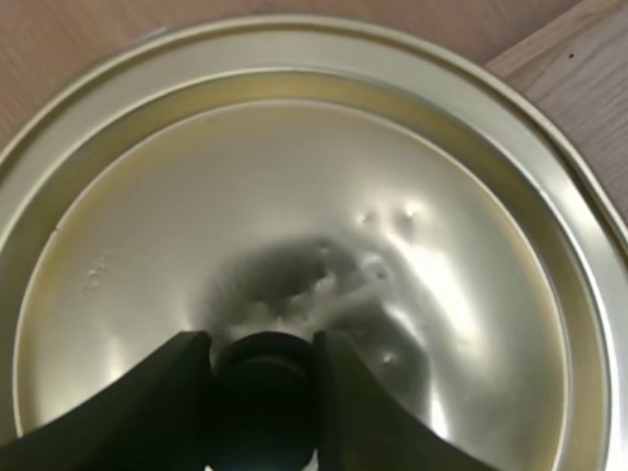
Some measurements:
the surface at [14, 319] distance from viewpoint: 146 mm
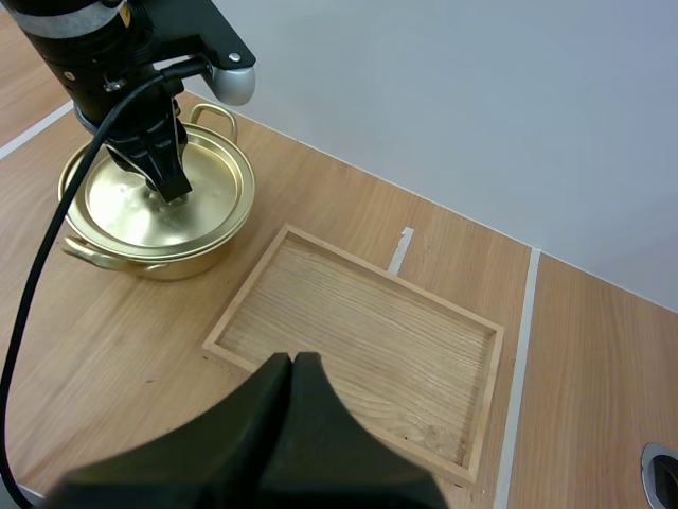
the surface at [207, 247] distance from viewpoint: 355 mm
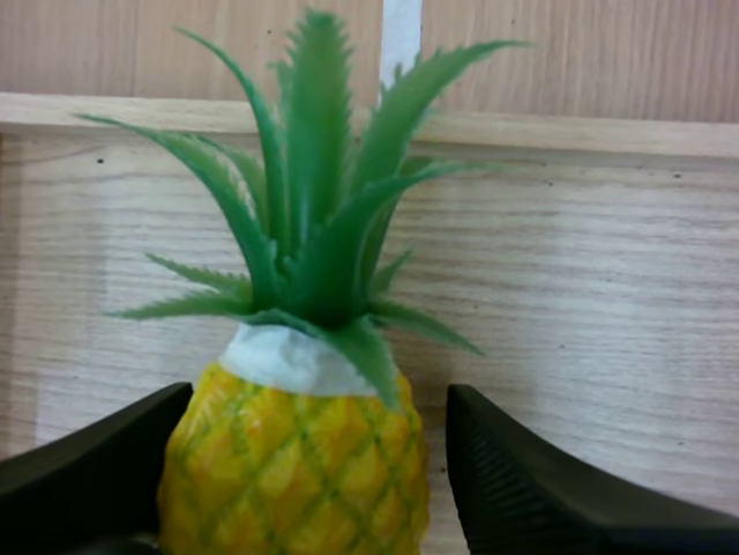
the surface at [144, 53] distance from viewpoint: 141 mm
